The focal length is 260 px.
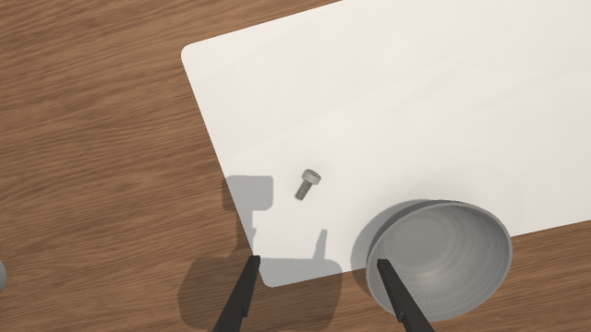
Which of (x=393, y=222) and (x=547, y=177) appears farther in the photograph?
(x=547, y=177)

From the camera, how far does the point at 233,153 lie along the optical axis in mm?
282

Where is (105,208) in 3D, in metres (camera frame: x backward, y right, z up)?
(-0.301, -0.218, -0.049)

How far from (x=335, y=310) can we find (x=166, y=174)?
0.912 ft

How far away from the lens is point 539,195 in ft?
0.99

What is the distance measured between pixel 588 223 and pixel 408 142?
0.828 feet

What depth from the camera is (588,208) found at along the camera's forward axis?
308 millimetres

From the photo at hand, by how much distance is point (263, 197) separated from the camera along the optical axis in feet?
0.98

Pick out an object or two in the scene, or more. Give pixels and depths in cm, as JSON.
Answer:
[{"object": "bowl", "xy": [441, 256], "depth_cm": 32.1}, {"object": "bolt", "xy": [307, 183], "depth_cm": 28.0}]

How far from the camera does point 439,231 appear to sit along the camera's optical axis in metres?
0.31

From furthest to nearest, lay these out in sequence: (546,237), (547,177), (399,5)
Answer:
1. (546,237)
2. (547,177)
3. (399,5)

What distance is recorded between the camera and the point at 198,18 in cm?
24.0

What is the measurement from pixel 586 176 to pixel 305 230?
0.32 metres

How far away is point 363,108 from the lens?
268 millimetres

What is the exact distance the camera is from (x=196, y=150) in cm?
28.0

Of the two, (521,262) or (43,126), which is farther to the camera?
(521,262)

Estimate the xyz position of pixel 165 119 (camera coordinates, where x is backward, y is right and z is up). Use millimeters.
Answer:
(-269, -133, 48)

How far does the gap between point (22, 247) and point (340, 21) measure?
444 mm
